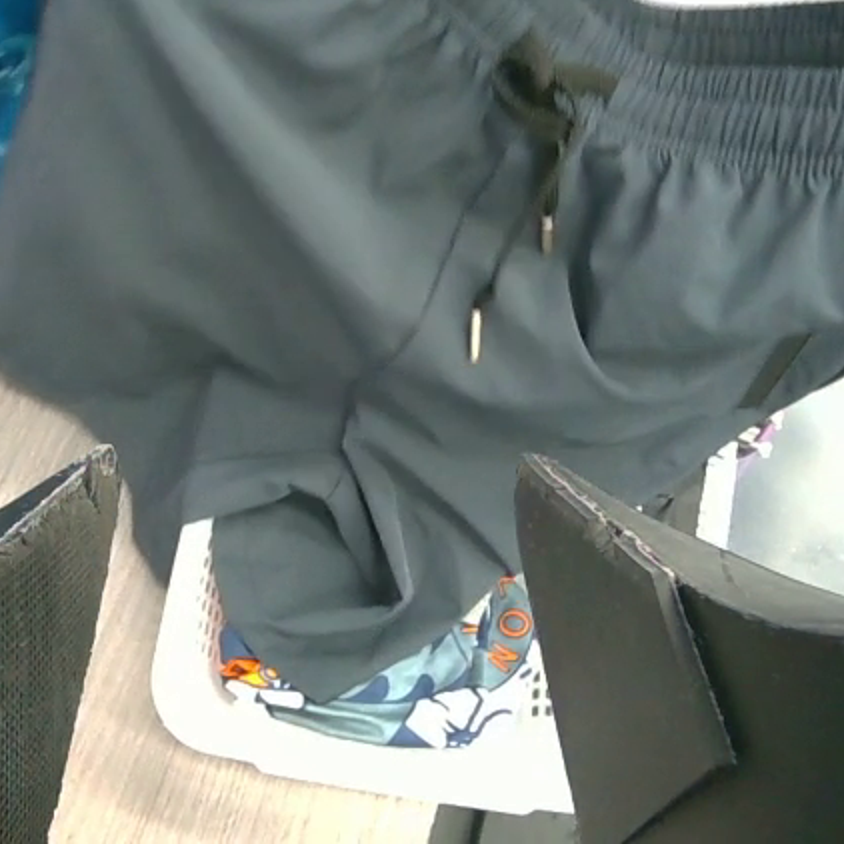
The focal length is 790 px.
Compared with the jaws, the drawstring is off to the right.
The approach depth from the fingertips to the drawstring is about 19.5 cm.
